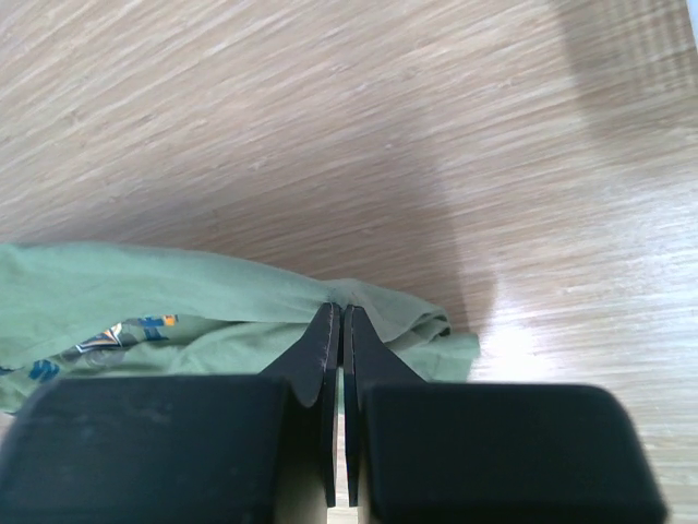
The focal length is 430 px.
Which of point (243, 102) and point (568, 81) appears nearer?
point (568, 81)

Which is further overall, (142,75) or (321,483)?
(142,75)

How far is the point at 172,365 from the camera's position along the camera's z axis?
33.5 cm

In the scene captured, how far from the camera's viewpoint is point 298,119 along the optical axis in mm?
295

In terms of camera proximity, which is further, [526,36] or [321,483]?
[526,36]

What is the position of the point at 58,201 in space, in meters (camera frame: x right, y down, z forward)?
(-0.285, -0.059, 0.412)

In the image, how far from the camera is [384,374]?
0.084 m

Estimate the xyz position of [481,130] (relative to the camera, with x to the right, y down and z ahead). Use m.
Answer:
(0.077, -0.077, 0.249)

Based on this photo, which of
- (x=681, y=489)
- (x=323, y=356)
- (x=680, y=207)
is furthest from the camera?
(x=681, y=489)

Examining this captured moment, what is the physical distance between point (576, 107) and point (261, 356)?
246 millimetres

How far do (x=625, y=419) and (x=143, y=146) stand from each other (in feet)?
1.289

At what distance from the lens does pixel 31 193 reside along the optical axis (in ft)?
1.401

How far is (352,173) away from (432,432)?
0.867 feet

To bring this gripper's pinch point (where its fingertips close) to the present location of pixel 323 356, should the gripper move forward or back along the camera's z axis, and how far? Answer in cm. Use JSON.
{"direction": "back", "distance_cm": 5.5}

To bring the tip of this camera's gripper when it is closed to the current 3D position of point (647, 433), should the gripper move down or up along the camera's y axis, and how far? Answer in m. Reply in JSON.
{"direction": "down", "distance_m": 0.081}

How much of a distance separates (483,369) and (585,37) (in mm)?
197

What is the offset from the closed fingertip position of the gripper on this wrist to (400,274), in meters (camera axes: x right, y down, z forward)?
(0.036, -0.009, 0.136)

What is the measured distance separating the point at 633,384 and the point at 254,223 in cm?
26.8

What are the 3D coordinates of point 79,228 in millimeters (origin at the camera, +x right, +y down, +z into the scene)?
(-262, -32, 407)

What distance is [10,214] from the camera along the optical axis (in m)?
0.448

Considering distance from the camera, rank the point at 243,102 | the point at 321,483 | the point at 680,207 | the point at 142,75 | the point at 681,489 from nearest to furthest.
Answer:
the point at 321,483 → the point at 680,207 → the point at 681,489 → the point at 243,102 → the point at 142,75

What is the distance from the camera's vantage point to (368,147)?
0.915 ft

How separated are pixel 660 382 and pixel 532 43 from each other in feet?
0.658

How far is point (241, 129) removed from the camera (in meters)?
0.315

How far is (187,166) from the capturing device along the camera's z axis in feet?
1.119

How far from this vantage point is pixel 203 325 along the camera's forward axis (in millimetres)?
318

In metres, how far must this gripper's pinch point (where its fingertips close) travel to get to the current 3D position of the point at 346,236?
0.151
